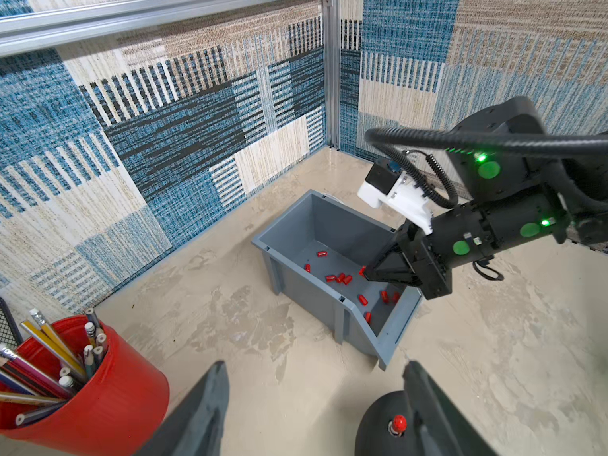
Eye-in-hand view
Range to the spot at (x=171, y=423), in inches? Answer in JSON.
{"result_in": 2.8}
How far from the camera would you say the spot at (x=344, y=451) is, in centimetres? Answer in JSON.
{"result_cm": 32.7}
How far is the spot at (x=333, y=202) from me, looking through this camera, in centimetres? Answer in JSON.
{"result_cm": 47.8}
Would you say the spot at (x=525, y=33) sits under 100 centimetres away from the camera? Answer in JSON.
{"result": true}
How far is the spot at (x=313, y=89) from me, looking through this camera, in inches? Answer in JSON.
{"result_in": 29.2}
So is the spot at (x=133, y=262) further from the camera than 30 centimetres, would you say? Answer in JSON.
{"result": true}
